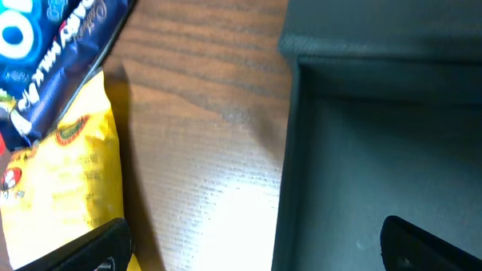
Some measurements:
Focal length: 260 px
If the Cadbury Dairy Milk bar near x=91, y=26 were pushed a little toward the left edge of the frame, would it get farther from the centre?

yes

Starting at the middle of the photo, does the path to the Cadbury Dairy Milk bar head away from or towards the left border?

towards

